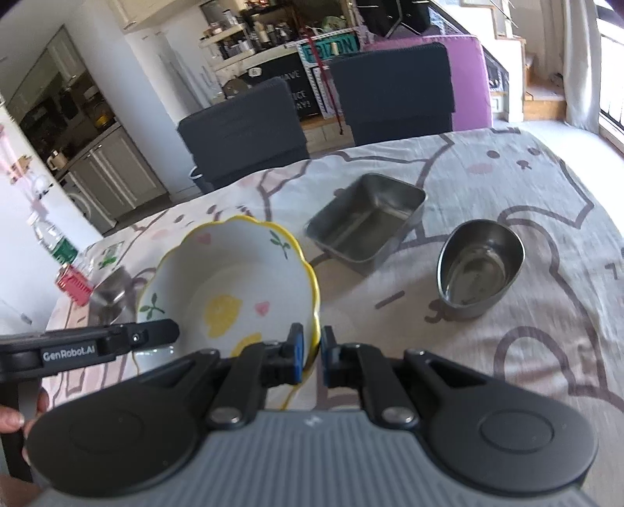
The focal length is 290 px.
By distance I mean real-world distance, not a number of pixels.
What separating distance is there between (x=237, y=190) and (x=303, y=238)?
23.3cm

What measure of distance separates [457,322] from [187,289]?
26.3cm

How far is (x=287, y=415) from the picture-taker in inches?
2.31

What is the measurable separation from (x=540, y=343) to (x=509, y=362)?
0.04 meters

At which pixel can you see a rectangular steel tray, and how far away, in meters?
(366, 222), 0.405 meters

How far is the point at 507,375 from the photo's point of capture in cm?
22.3

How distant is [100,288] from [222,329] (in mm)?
450

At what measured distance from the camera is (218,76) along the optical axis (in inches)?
68.19

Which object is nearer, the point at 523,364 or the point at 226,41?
the point at 523,364

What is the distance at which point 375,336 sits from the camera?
11.86 inches

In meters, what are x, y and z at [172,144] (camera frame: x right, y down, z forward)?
(-1.134, -1.015, 2.032)

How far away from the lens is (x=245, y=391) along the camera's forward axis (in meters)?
0.07

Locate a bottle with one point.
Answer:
(55, 242)

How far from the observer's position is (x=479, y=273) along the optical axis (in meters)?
0.30

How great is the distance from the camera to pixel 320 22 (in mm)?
1476

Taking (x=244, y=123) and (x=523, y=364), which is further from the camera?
(x=244, y=123)

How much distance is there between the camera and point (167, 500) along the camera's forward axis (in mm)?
32

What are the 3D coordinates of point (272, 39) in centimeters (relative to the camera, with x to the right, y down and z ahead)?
(-27.3, -156.1, 152.6)

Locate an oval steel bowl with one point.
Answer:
(480, 265)

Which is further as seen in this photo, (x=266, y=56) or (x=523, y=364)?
(x=266, y=56)
